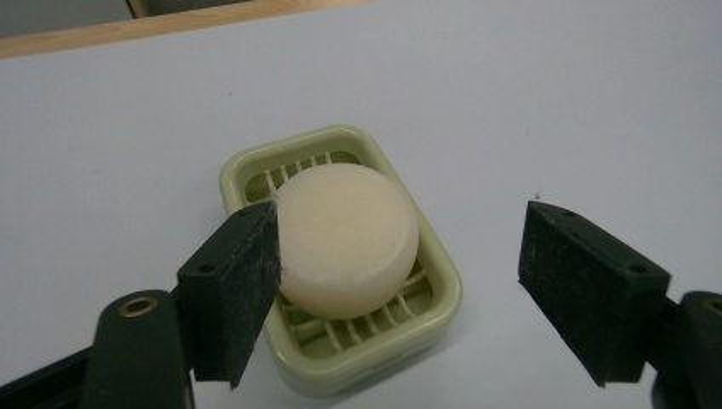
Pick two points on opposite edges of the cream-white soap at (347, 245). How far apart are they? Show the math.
Real span ~ 6.7 cm
Edges: (342, 164), (353, 317)
Span in the image = sqrt((353 - 342)**2 + (317 - 164)**2) = 153 px
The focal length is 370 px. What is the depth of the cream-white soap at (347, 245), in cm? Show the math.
Distance = focal length * real span / span in the image = 370 * 6.7 / 153 = 16.2 cm
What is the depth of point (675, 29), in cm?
35.5
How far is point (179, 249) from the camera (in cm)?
19.5
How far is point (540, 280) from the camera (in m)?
0.092
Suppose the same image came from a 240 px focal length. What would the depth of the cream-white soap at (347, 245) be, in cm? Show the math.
Distance = focal length * real span / span in the image = 240 * 6.7 / 153 = 10.5 cm
